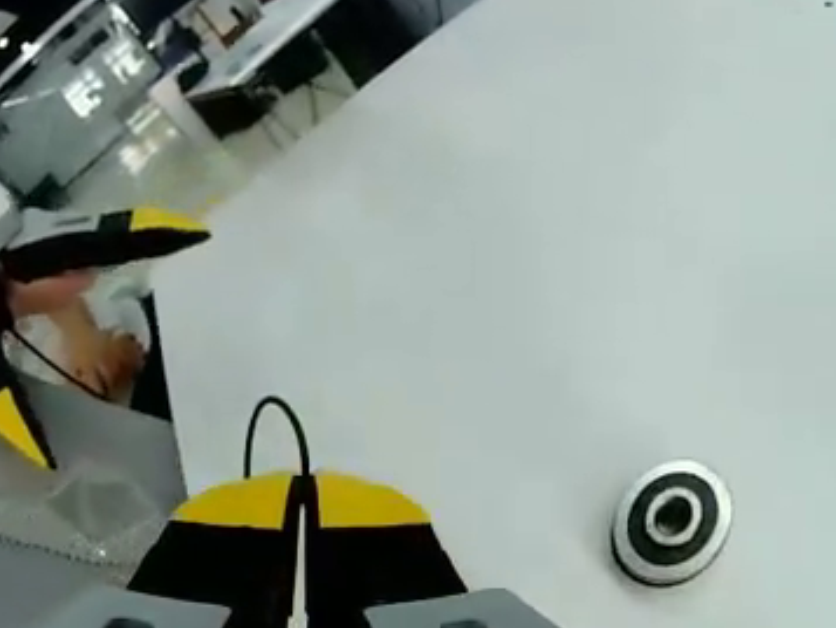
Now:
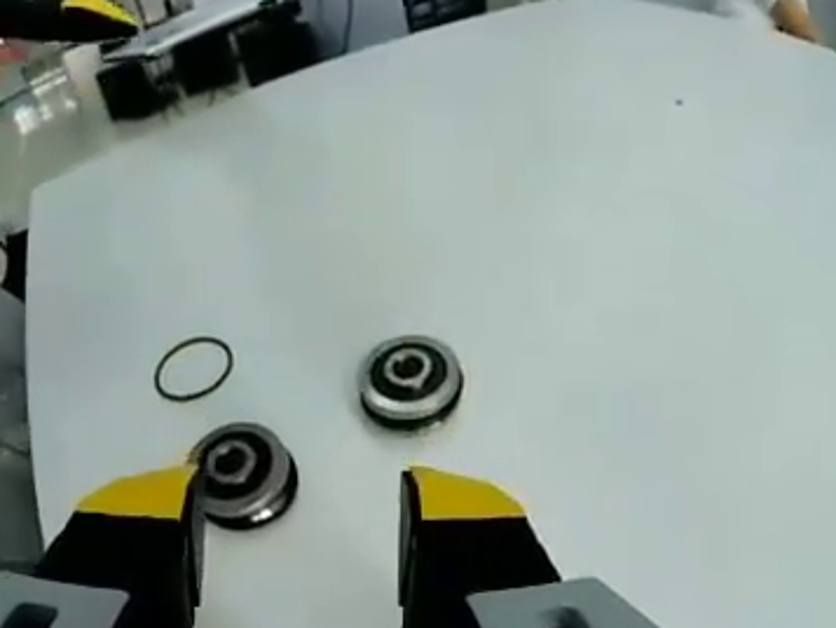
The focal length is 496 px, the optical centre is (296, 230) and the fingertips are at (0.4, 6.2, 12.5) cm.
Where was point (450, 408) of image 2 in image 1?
[714, 554]
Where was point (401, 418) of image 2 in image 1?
[664, 580]
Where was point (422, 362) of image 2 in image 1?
[690, 505]
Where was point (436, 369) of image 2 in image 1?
[706, 514]
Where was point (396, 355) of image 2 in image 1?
[658, 498]
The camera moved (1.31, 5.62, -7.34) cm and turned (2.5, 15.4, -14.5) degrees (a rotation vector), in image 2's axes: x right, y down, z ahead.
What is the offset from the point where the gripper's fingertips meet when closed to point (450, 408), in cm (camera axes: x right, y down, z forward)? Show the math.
Same point in image 1: (714, 554)
Lens distortion: too large to triangulate
Depth ≈ 17.9 cm
Right of the camera ≈ 6.1 cm
Down from the camera ≈ 7.0 cm
Offset = (right, down, depth) - fingertips = (6.1, 7.0, 17.9) - (0.4, 6.2, 12.5) = (5.7, 0.8, 5.4) cm
Between the fingers? no
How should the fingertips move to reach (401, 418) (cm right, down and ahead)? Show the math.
Same point in image 1: (664, 580)
Lens distortion: too large to triangulate
Depth ≈ 17.6 cm
Right of the camera ≈ 4.0 cm
Down from the camera ≈ 7.1 cm
Offset = (right, down, depth) - fingertips = (4.0, 7.1, 17.6) - (0.4, 6.2, 12.5) = (3.6, 0.9, 5.1) cm
Between the fingers? no
